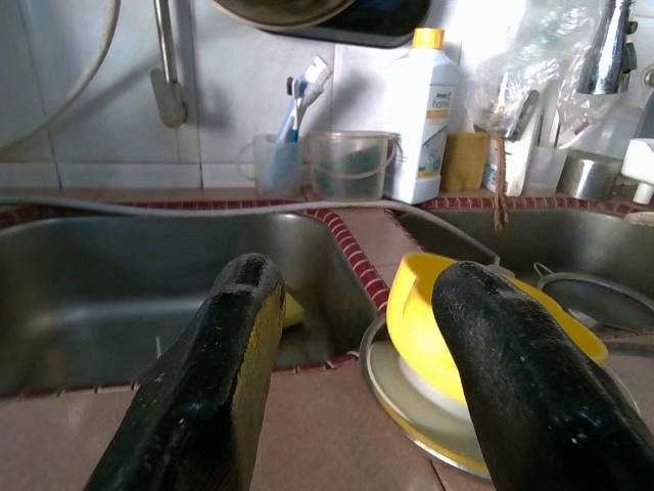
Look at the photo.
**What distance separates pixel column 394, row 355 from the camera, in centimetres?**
23.1

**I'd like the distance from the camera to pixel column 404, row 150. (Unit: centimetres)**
55.4

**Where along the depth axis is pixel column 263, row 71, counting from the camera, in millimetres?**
554

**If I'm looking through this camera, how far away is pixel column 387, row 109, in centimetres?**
56.9

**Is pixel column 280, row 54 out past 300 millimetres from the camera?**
Yes

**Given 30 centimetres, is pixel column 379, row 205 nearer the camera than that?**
No

